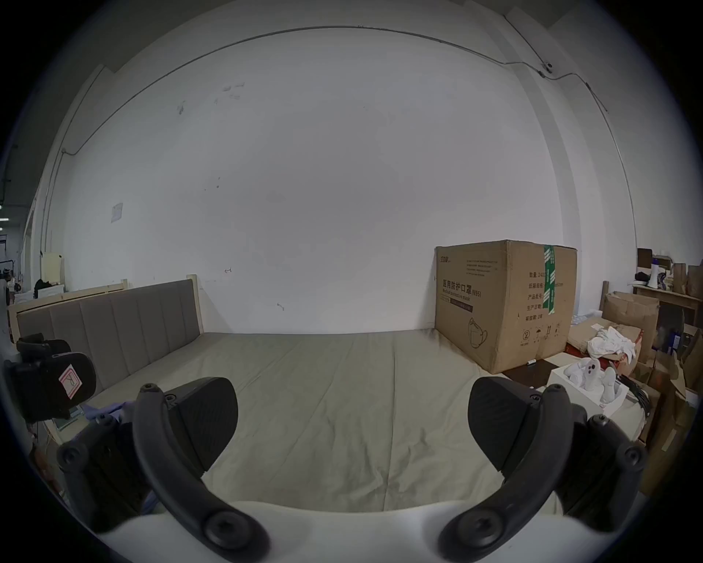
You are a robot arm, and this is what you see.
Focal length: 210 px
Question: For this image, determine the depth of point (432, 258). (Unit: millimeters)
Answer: 1161 millimeters

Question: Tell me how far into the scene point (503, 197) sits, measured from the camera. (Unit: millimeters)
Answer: 1120 millimeters

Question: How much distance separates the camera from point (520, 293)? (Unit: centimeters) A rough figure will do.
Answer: 59 centimeters

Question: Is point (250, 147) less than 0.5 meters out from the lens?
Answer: no

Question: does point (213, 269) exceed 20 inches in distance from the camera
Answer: yes

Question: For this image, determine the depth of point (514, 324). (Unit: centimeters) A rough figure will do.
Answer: 60 centimeters

